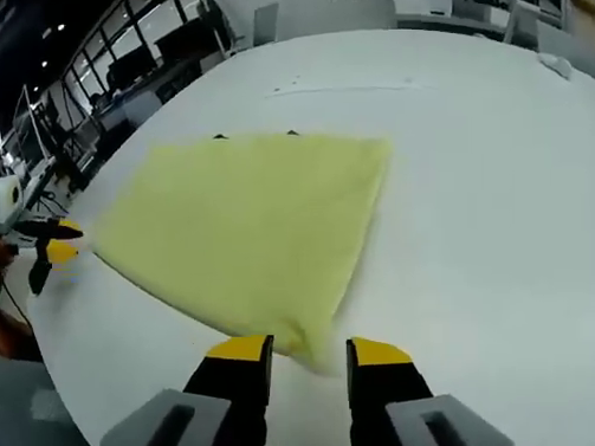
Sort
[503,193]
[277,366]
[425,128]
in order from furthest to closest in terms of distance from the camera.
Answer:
1. [425,128]
2. [503,193]
3. [277,366]

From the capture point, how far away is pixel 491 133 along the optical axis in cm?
21.8

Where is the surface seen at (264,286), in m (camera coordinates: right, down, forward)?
(-0.023, 0.045, 0.171)

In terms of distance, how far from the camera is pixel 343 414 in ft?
0.333

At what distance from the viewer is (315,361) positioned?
127 millimetres

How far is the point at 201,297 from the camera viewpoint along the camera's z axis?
0.594 feet

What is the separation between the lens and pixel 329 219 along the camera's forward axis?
0.637ft

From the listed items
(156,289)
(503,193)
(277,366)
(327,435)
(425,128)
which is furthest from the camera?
(425,128)

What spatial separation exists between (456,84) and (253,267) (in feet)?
1.497

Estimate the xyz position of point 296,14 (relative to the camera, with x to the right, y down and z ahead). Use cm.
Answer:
(-2.2, -198.3, 176.4)

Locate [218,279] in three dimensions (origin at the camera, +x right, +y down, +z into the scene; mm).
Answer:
(-63, 45, 188)

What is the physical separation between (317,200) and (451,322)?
14.1cm

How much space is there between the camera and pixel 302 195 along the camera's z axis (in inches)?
8.70

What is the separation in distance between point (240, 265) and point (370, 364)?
0.435 feet

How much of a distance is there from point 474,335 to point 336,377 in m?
0.084

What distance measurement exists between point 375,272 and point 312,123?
24.9 centimetres

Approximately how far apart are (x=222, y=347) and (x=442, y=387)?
113 mm

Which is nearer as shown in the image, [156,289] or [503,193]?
[503,193]

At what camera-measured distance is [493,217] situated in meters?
0.151

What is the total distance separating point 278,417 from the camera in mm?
109

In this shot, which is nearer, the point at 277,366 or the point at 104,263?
the point at 277,366

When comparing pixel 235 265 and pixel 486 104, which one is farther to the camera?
pixel 486 104

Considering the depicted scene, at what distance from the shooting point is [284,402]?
114 mm
